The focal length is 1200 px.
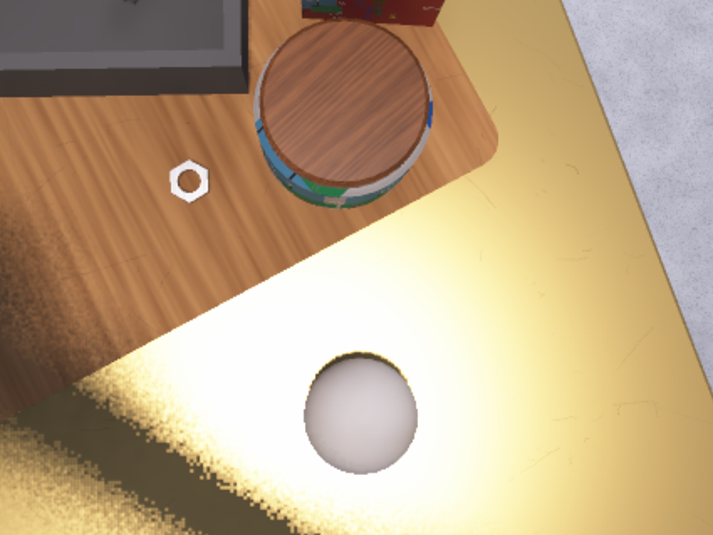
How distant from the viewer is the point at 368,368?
1.922ft

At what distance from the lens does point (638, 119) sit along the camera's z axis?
60.09 inches

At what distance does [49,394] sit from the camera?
2.034ft

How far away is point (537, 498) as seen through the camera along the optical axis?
630 millimetres

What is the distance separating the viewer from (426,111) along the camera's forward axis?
0.534 metres
